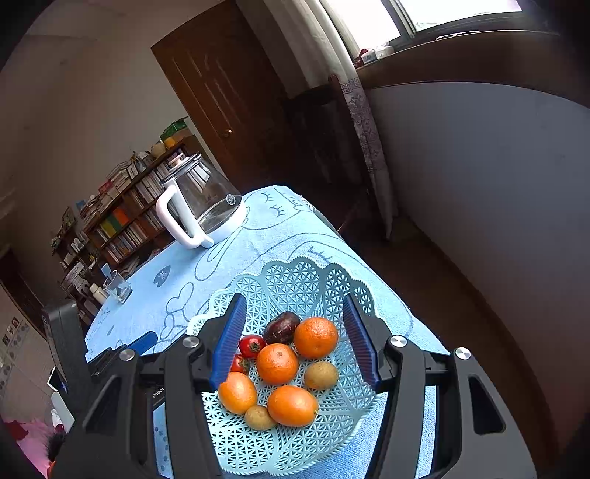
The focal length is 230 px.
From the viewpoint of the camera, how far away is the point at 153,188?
167.5 cm

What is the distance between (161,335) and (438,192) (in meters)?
0.920

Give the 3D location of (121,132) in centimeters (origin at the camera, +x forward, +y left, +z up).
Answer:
(145.2, 156.8, 99.3)

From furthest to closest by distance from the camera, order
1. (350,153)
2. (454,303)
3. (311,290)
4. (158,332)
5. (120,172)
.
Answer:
(120,172), (350,153), (454,303), (158,332), (311,290)

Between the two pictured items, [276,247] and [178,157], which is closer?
[276,247]

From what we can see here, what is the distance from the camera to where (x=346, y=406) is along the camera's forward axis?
0.439 feet

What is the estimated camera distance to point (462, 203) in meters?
0.573

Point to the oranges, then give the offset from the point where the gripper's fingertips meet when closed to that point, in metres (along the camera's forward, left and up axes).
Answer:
(277, 363), offset (0.044, 0.014, -0.068)

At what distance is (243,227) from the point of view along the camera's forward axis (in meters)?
0.480

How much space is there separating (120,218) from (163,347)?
2.131 m

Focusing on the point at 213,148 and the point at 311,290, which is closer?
the point at 311,290

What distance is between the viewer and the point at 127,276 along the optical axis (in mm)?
1992

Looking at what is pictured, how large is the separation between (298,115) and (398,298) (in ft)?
3.992

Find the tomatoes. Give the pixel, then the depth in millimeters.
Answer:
[252,346], 211 millimeters

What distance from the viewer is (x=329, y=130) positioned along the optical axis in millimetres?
1043

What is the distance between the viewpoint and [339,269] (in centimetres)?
20.2

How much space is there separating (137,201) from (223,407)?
2110 millimetres

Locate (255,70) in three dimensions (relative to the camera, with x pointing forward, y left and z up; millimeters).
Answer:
(1400, 292, 1353)

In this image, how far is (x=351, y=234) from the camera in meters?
1.311
